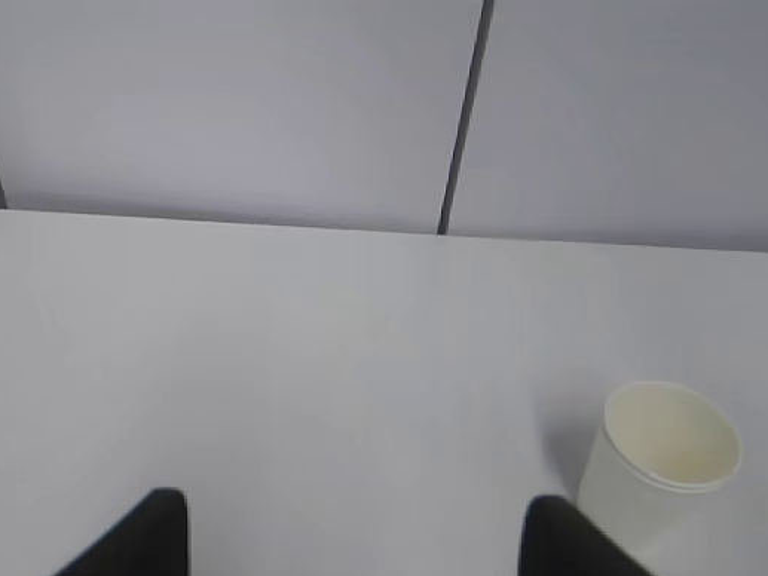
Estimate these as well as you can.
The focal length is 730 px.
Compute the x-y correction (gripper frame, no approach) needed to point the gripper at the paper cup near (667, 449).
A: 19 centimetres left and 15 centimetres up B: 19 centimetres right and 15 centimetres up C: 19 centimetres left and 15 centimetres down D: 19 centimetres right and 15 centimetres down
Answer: D
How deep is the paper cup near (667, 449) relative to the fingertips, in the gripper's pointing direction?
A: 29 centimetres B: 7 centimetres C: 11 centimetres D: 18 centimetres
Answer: A
